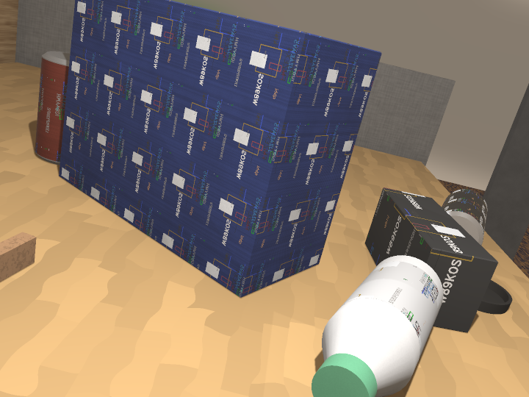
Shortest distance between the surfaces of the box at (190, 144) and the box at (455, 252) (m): 0.059
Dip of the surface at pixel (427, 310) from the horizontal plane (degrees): 51
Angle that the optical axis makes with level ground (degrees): 19
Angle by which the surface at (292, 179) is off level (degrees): 90
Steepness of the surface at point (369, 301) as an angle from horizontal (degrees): 20
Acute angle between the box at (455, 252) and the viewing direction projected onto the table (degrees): 6
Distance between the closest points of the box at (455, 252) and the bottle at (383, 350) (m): 0.005
